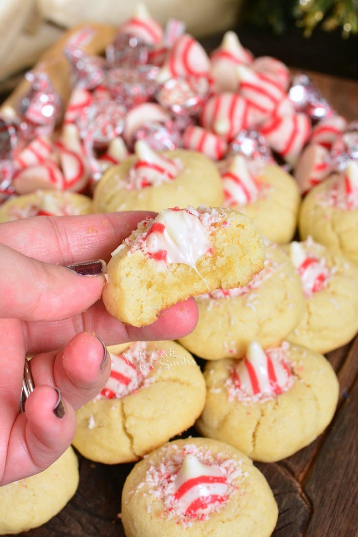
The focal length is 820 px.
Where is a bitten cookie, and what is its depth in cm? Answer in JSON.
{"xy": [180, 261], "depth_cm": 22.3}
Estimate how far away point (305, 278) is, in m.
0.293
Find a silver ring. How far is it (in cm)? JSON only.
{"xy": [26, 385], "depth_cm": 22.6}
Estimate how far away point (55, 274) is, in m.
0.209
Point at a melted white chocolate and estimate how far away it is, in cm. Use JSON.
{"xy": [178, 237], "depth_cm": 22.1}
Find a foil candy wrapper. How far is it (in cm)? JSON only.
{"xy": [41, 103], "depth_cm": 38.0}
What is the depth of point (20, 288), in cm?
20.1
